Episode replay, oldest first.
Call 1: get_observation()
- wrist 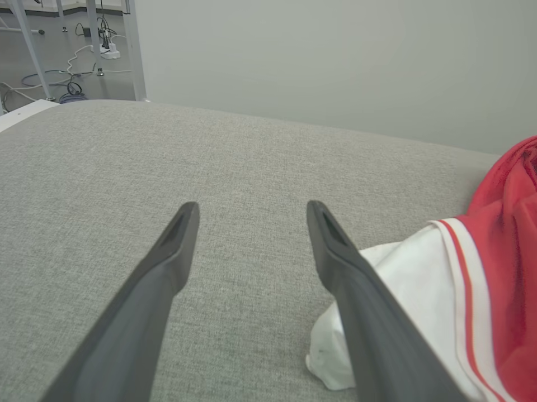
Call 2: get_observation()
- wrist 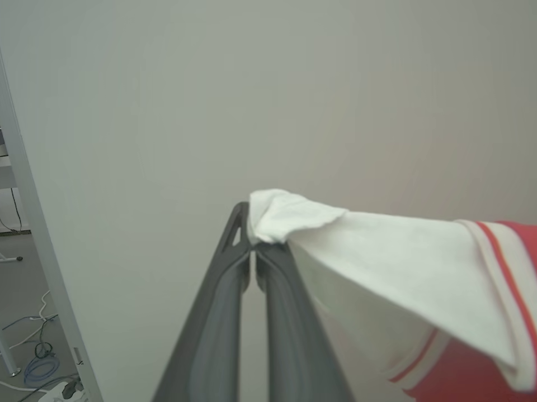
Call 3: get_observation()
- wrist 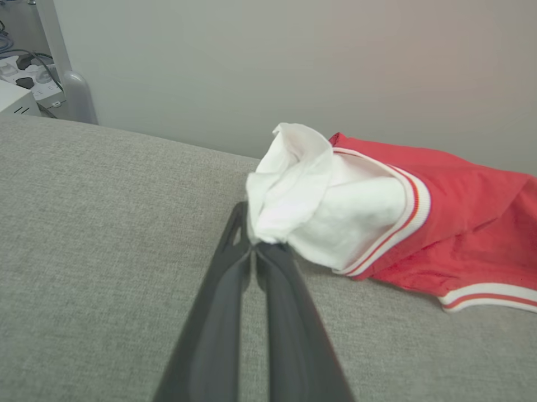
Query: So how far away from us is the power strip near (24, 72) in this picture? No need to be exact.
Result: 65 centimetres
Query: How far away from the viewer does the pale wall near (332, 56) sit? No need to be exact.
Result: 35 centimetres
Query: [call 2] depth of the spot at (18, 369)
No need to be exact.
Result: 87 centimetres
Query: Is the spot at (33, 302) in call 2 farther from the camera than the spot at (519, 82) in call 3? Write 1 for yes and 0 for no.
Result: 1
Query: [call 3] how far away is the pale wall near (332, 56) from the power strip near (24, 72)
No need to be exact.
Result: 81 centimetres
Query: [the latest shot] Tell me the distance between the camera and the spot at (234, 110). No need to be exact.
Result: 42 centimetres
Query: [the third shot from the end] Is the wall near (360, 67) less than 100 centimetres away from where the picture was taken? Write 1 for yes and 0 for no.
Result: 1
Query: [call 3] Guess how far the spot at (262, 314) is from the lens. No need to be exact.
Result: 15 centimetres
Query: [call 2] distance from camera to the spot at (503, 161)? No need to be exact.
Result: 34 centimetres
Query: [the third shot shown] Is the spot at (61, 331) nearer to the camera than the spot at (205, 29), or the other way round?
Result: the spot at (61, 331)
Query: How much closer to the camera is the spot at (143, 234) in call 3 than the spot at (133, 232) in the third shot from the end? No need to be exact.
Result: 3 centimetres
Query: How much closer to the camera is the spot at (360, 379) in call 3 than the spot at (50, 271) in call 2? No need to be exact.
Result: 21 centimetres
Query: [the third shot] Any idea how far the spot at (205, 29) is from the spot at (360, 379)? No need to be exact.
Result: 39 centimetres
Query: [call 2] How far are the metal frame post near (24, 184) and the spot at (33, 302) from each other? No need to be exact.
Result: 142 centimetres
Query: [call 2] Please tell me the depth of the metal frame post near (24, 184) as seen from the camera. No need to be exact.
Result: 31 centimetres
